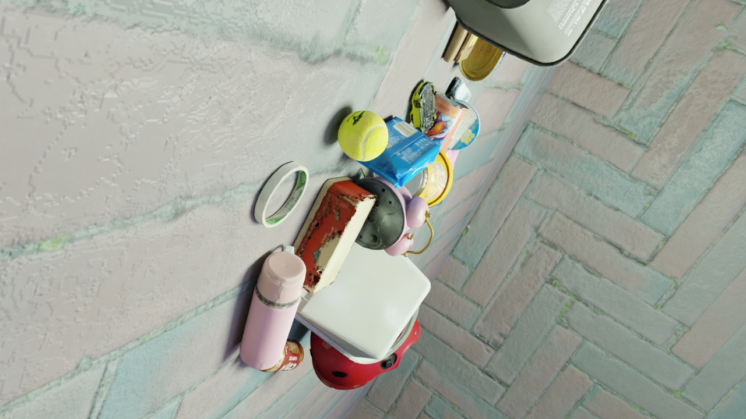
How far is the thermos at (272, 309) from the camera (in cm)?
77.5
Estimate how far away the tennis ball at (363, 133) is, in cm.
68.9
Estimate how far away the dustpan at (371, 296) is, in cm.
96.4
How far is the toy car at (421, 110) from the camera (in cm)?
91.0
